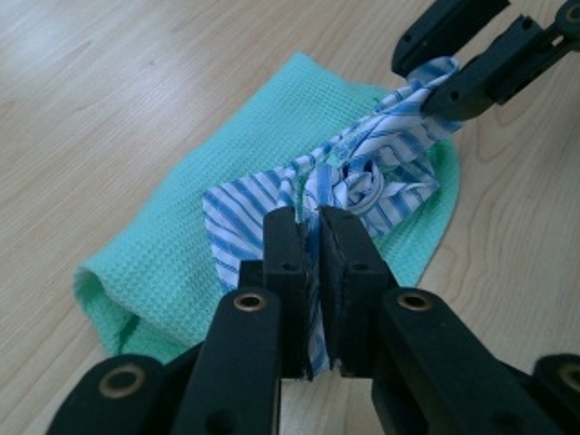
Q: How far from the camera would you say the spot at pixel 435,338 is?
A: I'd say 6 cm.
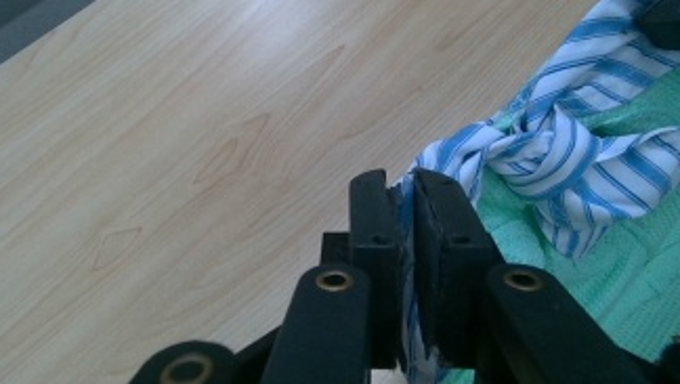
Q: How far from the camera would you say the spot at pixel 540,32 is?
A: I'd say 29 cm.
